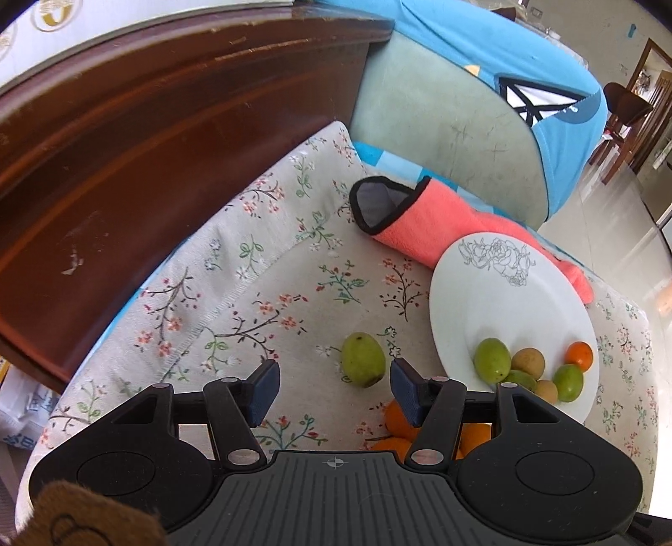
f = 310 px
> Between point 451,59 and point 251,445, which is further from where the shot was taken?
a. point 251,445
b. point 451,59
b.
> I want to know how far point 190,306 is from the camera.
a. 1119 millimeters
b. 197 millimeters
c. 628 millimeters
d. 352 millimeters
b.
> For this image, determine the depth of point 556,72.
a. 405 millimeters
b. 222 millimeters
b.
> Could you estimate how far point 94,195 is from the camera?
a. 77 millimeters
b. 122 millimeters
b.
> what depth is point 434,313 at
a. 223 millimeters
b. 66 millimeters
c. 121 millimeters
a.
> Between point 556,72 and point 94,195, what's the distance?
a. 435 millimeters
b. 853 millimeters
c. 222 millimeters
a.
